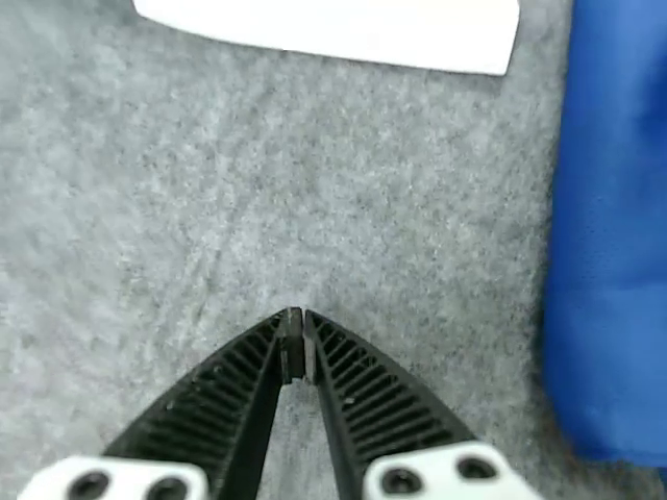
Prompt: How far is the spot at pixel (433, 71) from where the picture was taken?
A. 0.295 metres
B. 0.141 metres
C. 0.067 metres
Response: B

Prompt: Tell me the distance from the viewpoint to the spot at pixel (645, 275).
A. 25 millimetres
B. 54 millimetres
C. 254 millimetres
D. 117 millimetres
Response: D

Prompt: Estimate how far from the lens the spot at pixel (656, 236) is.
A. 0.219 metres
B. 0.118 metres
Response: B

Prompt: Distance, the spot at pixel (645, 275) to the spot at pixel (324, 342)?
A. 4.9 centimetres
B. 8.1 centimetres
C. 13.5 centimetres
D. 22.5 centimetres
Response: B

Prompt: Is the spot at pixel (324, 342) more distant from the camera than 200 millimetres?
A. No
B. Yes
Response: A

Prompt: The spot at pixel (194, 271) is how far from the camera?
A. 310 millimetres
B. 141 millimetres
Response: B

